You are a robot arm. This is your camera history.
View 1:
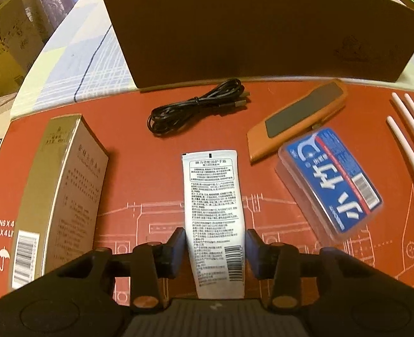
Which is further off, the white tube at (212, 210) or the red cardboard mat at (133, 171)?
The red cardboard mat.

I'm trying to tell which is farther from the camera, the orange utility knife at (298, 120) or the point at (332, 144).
The orange utility knife at (298, 120).

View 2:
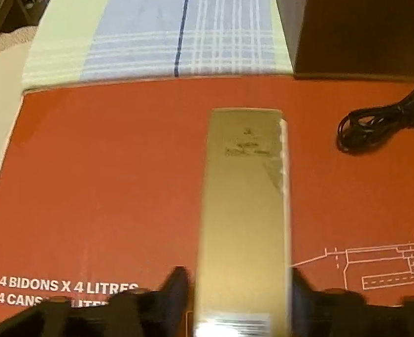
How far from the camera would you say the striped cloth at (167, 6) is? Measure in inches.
11.7 in.

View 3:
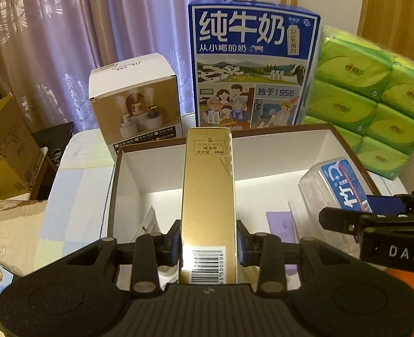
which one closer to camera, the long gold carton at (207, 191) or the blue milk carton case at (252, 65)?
The long gold carton.

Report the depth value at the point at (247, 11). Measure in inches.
11.0 in.

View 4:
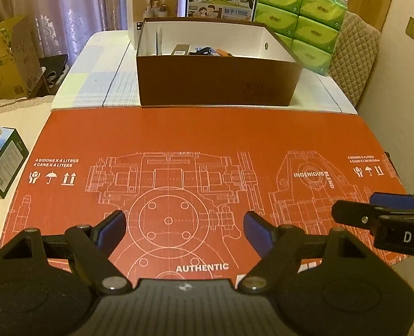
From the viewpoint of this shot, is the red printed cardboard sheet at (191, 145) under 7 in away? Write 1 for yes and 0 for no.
0

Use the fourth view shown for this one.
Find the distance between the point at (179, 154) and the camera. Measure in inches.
16.1 in.

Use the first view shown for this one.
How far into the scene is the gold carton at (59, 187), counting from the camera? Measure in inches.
5.2 in.

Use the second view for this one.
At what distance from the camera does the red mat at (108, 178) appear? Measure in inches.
8.9 in.

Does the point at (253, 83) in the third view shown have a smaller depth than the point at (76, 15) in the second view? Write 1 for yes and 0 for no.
0

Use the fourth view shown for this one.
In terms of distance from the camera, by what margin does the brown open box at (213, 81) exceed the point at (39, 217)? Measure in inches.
6.1 in.

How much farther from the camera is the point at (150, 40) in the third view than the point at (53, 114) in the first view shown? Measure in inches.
31.0 in.

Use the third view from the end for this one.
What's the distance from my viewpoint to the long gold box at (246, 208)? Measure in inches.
5.8 in.

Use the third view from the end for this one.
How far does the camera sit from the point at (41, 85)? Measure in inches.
10.6 in.

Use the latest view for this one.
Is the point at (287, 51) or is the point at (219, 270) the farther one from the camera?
The point at (287, 51).

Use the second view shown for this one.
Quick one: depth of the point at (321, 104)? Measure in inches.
9.6 in.

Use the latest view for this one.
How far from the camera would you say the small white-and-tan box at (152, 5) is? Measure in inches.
20.9 in.

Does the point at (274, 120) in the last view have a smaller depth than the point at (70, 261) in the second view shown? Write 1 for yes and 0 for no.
0

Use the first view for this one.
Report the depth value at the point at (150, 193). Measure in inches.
7.5 in.

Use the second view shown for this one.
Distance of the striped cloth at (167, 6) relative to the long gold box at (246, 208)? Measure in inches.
8.8 in.

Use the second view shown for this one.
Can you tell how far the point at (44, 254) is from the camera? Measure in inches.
8.0 in.

